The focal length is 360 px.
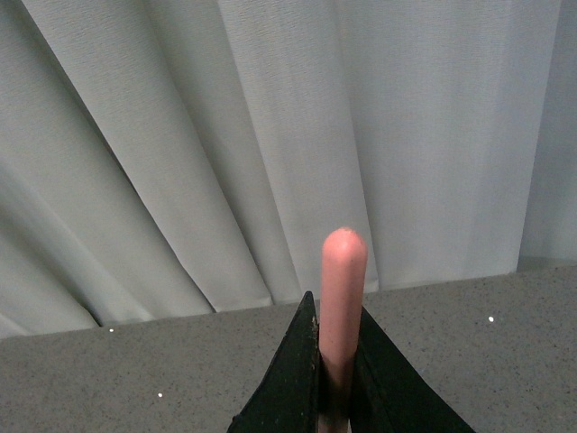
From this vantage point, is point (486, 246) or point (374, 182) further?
point (486, 246)

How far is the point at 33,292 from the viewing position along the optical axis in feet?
1.597

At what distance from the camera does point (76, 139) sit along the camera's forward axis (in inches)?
12.59

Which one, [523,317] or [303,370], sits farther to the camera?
[523,317]

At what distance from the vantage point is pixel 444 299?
42.6cm

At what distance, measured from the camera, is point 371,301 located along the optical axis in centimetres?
44.9

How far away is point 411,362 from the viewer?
0.381 meters

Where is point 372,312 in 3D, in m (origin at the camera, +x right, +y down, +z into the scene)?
(0.102, 0.111, 0.437)

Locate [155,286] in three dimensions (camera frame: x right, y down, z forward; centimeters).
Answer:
(-17.0, 8.3, 45.7)

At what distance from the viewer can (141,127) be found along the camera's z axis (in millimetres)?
292

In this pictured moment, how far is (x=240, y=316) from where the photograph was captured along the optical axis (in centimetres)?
48.2

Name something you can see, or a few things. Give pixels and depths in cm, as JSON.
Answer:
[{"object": "chopstick", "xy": [343, 289], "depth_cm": 7.2}]

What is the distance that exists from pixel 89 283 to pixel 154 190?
246 millimetres

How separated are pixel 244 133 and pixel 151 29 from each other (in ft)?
0.365

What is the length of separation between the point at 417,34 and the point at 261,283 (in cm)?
32.4

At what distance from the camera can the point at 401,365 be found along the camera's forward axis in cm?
7.0

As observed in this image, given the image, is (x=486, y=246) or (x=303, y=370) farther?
(x=486, y=246)

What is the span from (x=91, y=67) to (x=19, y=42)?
6.8 cm
